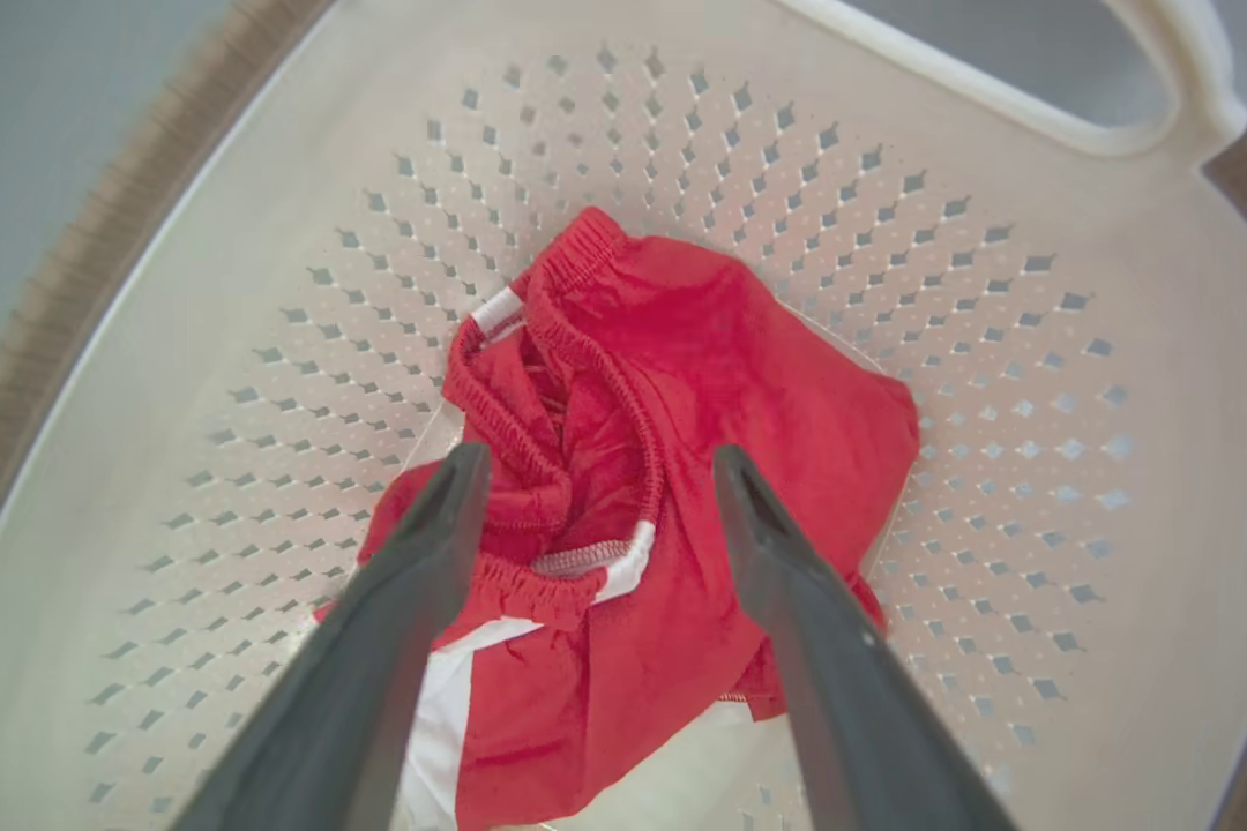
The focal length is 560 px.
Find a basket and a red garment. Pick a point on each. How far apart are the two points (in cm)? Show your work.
Basket: pixel (1062, 267), depth ≈ 13.3 cm
Red garment: pixel (663, 365), depth ≈ 19.2 cm
Difference in the image plane ≈ 9.3 cm
Depth difference = 19.2 - 13.3 = 5.9 cm
Distance = sqrt(difference in the image plane^2 + depth difference^2) = sqrt(9.3^2 + 5.9^2) = 11.0 cm
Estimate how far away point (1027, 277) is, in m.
0.142
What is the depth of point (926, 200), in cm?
14.5
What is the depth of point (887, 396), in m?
0.186
